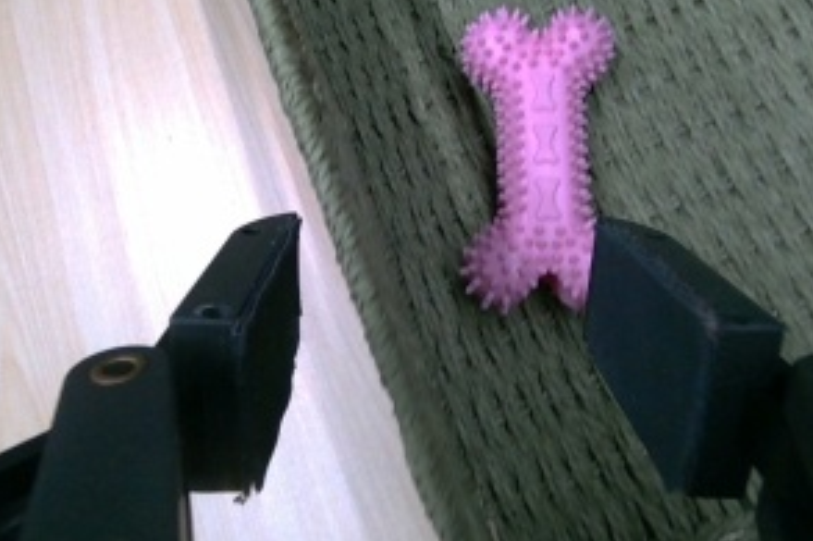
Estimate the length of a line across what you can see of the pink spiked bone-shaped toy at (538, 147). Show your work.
True size ≈ 9.6 cm
Endpoints: (538, 31), (538, 284)
Size in the image = 284 − 31 = 253 px
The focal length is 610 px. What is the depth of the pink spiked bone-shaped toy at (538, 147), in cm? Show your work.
Distance from the camera = focal length × true size ÷ size in the image = 610 × 9.6 ÷ 253 = 23.1 cm
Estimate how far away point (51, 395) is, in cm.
26.0
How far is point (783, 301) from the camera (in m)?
0.218
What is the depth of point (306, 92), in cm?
14.0
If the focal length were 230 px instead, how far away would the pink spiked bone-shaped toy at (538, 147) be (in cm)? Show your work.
Distance from the camera = focal length × true size ÷ size in the image = 230 × 9.6 ÷ 253 = 8.7 cm
